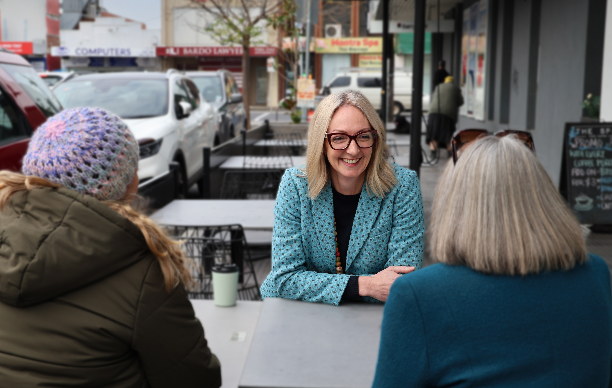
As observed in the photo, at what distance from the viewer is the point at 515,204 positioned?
1.38 metres

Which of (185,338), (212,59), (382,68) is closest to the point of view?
(185,338)

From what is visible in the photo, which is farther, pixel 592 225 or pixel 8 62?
pixel 592 225

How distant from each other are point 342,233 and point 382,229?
166 mm

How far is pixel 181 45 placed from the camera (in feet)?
130

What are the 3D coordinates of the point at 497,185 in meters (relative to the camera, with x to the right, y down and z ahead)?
(0.43, -0.02, 1.38)

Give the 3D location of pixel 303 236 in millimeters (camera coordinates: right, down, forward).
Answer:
(-12, 171, 2428)

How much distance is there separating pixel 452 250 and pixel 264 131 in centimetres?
1075

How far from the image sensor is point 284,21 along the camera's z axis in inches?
631

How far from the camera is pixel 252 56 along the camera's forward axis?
1574 inches

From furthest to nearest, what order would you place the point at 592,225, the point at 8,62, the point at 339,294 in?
the point at 592,225, the point at 8,62, the point at 339,294

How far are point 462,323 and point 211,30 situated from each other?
17.8 meters

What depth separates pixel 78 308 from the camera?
153cm

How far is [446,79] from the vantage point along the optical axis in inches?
504

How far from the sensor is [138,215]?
1654 millimetres

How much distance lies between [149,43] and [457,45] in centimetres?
2743

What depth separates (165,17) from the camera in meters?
37.5

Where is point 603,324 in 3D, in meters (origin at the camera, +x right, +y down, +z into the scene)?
(0.68, 0.30, 1.39)

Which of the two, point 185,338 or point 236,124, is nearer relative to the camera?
point 185,338

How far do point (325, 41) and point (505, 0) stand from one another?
1157 inches

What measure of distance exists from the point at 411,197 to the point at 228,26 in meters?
14.9

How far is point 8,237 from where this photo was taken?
4.88 feet

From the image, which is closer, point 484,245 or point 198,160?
point 484,245
